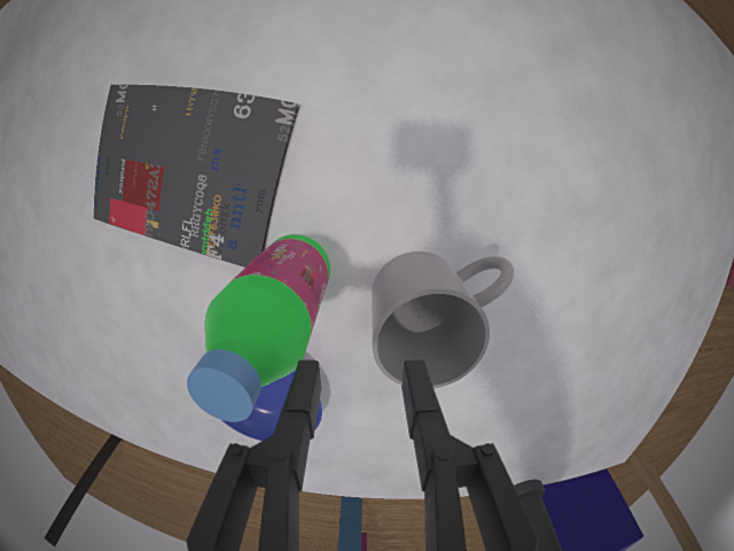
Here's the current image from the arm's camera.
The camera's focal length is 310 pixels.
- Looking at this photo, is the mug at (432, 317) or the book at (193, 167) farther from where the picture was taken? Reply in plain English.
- The mug, by depth.
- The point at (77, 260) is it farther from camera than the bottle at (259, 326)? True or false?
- True.
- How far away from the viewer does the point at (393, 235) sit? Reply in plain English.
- Close to 24.2cm.
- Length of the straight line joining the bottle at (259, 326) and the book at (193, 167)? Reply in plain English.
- I'd say 16.7cm.
